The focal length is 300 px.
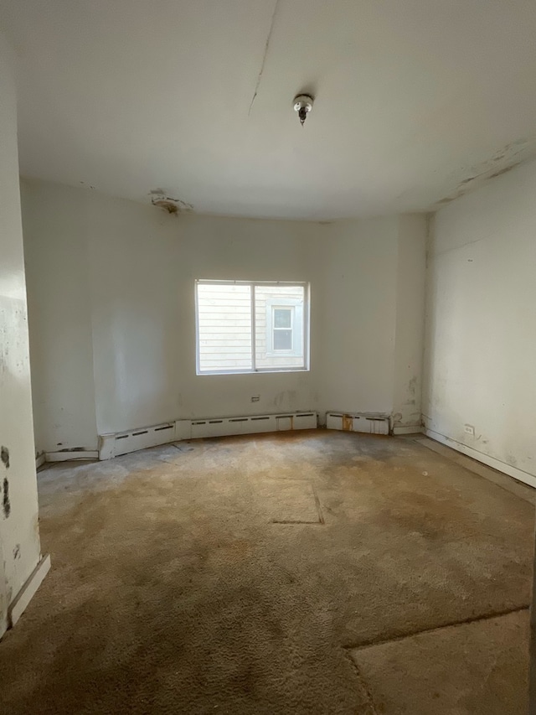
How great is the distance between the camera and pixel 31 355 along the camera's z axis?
280cm

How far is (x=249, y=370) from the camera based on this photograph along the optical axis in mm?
3873

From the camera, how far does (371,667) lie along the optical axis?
1131 mm

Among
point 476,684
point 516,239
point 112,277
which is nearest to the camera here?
point 476,684

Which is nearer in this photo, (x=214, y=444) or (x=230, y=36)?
(x=230, y=36)

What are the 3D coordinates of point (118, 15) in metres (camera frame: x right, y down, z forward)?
(-0.63, -1.44, 1.27)

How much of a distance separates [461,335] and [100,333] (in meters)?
3.69

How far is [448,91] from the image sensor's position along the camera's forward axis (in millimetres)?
1663

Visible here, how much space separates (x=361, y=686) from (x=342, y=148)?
2.94m

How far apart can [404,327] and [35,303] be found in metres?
3.92

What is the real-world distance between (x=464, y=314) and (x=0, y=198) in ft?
11.9

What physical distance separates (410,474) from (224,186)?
3.15 m

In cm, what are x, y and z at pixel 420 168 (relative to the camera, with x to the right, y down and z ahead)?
(127, -157, 248)

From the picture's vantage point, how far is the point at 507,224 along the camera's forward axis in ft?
8.55

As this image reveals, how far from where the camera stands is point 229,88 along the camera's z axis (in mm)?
1652

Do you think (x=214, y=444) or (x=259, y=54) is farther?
(x=214, y=444)

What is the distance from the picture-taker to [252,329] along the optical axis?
3.83m

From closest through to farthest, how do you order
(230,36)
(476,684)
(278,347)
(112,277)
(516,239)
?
(476,684), (230,36), (516,239), (112,277), (278,347)

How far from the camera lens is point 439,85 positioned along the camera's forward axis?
1.62 m

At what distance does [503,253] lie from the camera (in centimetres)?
264

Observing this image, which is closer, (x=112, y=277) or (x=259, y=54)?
(x=259, y=54)

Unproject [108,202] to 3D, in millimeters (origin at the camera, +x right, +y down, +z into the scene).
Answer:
(-1596, -1549, 3000)

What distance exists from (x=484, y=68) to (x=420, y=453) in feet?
9.83
